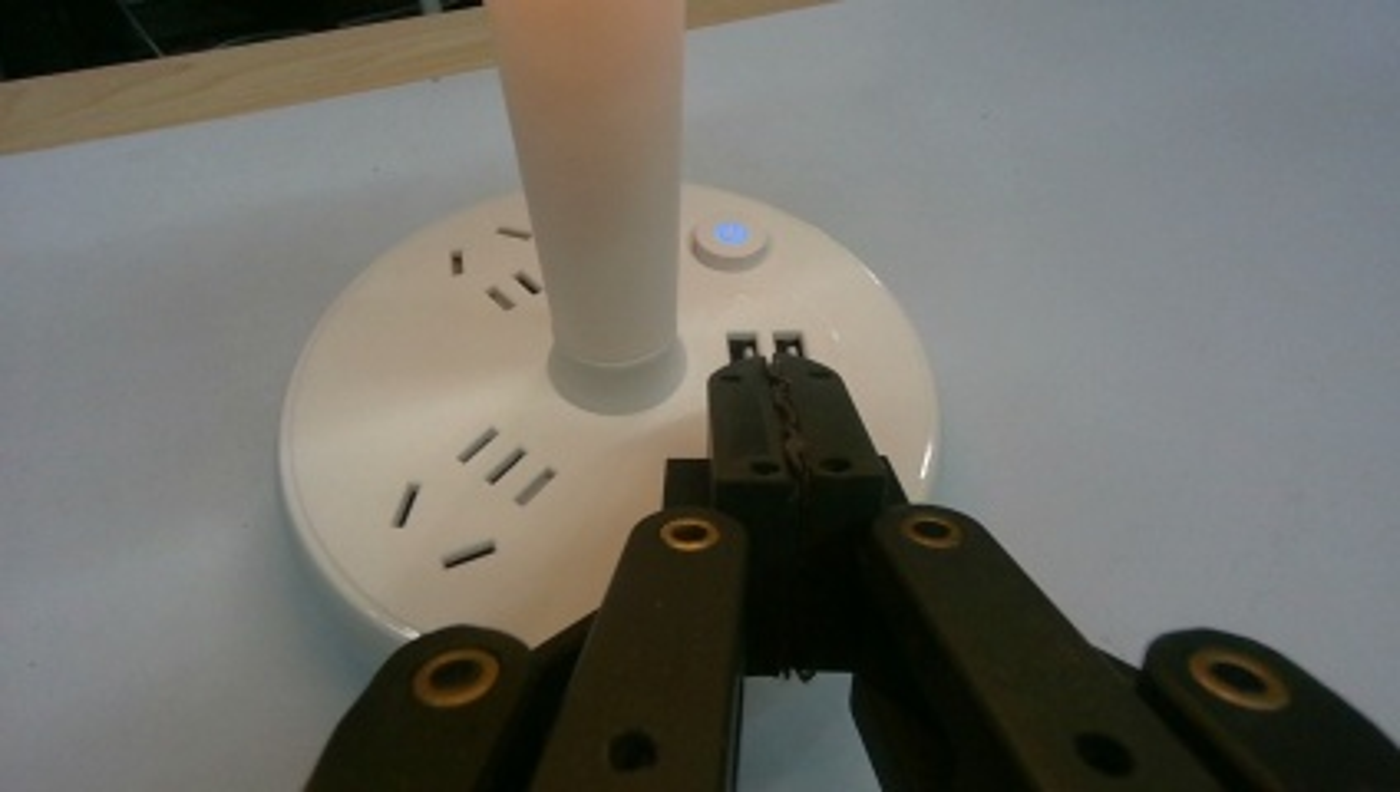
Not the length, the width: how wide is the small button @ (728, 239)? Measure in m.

0.015 m

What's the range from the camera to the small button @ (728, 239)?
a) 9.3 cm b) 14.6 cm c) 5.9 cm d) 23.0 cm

b

